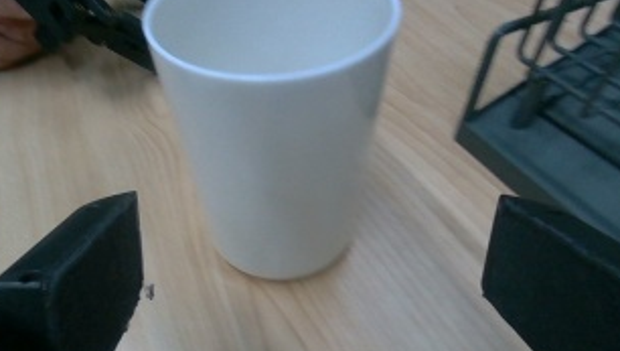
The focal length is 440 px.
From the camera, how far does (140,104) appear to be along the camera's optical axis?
258mm

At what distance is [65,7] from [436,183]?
0.679ft

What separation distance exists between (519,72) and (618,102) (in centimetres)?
7.3

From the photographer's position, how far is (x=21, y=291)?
0.06 metres

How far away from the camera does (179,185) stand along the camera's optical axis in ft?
0.70

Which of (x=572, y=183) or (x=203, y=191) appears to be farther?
(x=572, y=183)

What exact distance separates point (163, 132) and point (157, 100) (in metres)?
0.03

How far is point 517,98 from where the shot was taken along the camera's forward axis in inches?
9.08

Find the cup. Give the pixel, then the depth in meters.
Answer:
[276,116], 0.111 meters

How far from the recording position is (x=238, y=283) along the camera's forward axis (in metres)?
0.18

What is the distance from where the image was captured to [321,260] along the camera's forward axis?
17.3 cm

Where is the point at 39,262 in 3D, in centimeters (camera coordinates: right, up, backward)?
(-4.1, -1.3, -6.2)

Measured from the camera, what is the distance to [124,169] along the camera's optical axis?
8.70 inches

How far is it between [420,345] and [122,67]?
0.24m

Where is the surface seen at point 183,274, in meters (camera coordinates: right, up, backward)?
(-0.054, -0.042, -0.180)

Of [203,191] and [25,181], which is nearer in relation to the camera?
[203,191]

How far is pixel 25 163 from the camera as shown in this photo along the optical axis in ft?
0.73

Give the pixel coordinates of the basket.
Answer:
(588, 128)

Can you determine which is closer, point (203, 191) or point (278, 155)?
point (278, 155)
